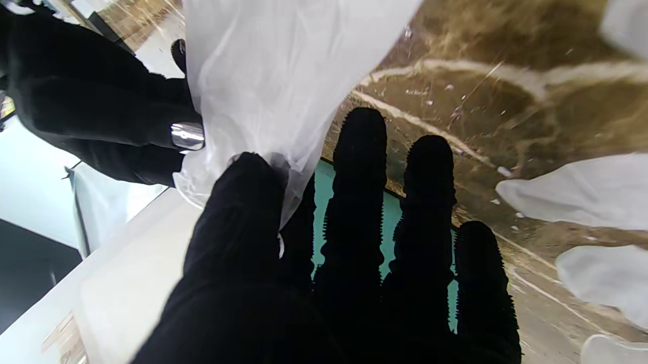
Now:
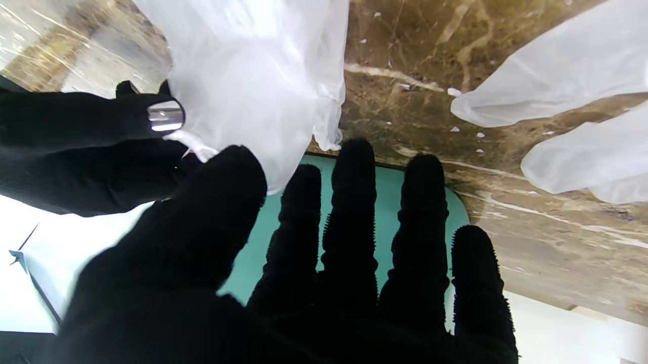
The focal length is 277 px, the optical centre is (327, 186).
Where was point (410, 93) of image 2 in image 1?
[461, 158]
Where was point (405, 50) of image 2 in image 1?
[467, 123]
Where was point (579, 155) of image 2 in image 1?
[613, 270]
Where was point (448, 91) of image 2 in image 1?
[498, 168]
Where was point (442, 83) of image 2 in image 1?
[494, 160]
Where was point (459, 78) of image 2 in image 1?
[512, 162]
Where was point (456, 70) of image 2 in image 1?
[511, 154]
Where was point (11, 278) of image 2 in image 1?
[59, 190]
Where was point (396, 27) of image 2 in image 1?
[464, 102]
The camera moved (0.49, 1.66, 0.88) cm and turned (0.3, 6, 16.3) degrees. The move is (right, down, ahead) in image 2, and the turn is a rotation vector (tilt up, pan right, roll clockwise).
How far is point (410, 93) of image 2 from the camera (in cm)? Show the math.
In image 1: (461, 158)
Lens distortion: small
Corrected for the turn = (461, 158) rotated by (-0.3, -6, -16.3) degrees = (415, 130)
Shift in y = 130 - 93 = 37 px
Pixels from centre = 130 - 186 = -56 px
Depth = (focal length * move down - pixels from centre * move ahead) / shift = (277 * 1.66 - (-56) * 0.88) / 37 = (459.82 - (-49.28)) / 37 = 509.1 / 37 = 13.8 cm
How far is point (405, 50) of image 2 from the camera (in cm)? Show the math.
In image 1: (467, 123)
Lens distortion: small
Corrected for the turn = (467, 123) rotated by (-0.3, -6, -16.3) degrees = (411, 96)
Shift in y = 96 - 50 = 46 px
Pixels from centre = 96 - 186 = -90 px
Depth = (focal length * move down - pixels from centre * move ahead) / shift = (277 * 1.66 - (-90) * 0.88) / 46 = (459.82 - (-79.2)) / 46 = 539.02 / 46 = 11.7 cm
